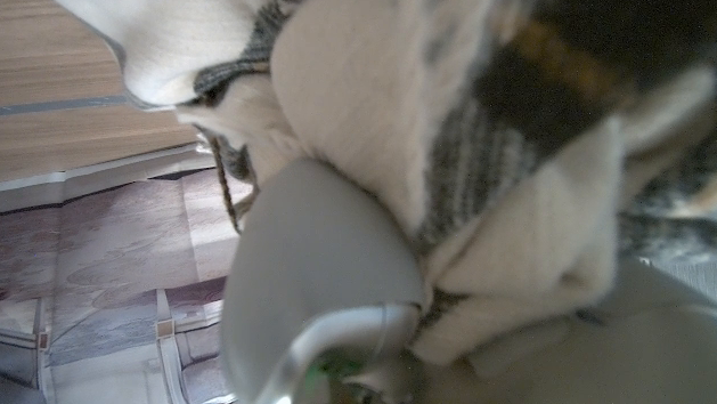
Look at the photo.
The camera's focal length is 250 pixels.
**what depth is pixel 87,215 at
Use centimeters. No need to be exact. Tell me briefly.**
Measured from the camera, pixel 87,215 is 42 cm away.

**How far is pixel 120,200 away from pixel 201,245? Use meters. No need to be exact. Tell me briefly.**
The Euclidean distance from pixel 120,200 to pixel 201,245 measures 0.15 m.

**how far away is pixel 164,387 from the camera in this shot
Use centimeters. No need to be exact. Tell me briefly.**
The z-distance from the camera to pixel 164,387 is 40 cm.

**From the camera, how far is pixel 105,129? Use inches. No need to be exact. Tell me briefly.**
The camera is separated from pixel 105,129 by 13 in.

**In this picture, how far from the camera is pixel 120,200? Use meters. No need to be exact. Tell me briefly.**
The depth of pixel 120,200 is 0.42 m.

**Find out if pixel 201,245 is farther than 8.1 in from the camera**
yes

